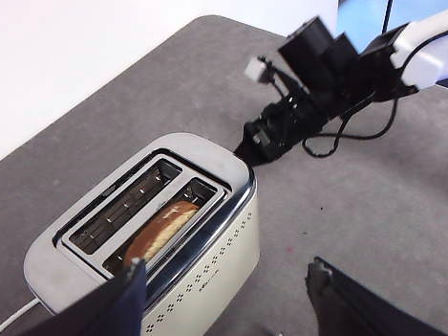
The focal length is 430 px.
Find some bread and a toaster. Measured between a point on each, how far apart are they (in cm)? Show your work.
Bread: at (171, 218), depth: about 45.7 cm
Toaster: at (199, 265), depth: about 43.6 cm
Difference across the image: about 5.5 cm
Depth difference = 45.7 - 43.6 = 2.1 cm
Distance = sqrt(difference across the image^2 + depth difference^2) = sqrt(5.5^2 + 2.1^2) = 5.9 cm
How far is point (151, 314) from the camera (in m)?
0.404
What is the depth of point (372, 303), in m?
0.099
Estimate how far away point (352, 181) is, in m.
0.700
